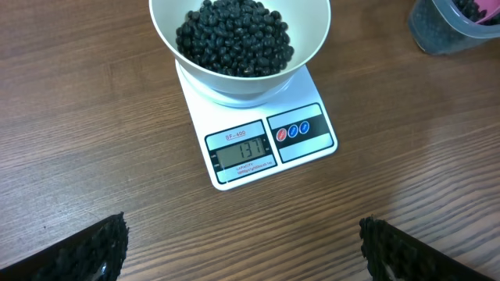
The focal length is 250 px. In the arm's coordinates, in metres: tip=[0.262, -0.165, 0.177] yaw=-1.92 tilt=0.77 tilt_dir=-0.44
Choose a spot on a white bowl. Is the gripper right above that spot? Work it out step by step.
White bowl: pixel (306, 14)
Spot straight below the gripper: (233, 225)
Error right in the image ≈ 0.070 m
Error up in the image ≈ 0.219 m
Image right, in the arm's axes = (cos(yaw), sin(yaw)) = (cos(-1.92), sin(-1.92)) = (-0.342, -0.940)
Image up, in the arm's axes = (-sin(yaw), cos(yaw)) = (0.940, -0.342)
Move = error right × image right + error up × image up = 0.070 × (-0.342, -0.940) + 0.219 × (0.940, -0.342) = (0.182, -0.141) m
New position = tip + move = (0.262, -0.165) + (0.182, -0.141) = (0.444, -0.306) m
Length of the move = √(0.182² + (-0.141)²) = 0.230 m
Lined up (within 0.02 m)? 0.230 ≥ 0.02, so no
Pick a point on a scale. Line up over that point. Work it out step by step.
Scale: pixel (264, 132)
Spot straight below the gripper: (233, 225)
Error right in the image ≈ 0.030 m
Error up in the image ≈ 0.100 m
Image right, in the arm's axes = (cos(yaw), sin(yaw)) = (cos(-1.92), sin(-1.92)) = (-0.342, -0.940)
Image up, in the arm's axes = (-sin(yaw), cos(yaw)) = (0.940, -0.342)
Move = error right × image right + error up × image up = 0.030 × (-0.342, -0.940) + 0.100 × (0.940, -0.342) = (0.084, -0.062) m
New position = tip + move = (0.262, -0.165) + (0.084, -0.062) = (0.346, -0.227) m
Length of the move = √(0.084² + (-0.062)²) = 0.104 m
Lined up before moving (within 0.02 m)? 0.104 ≥ 0.02, so no
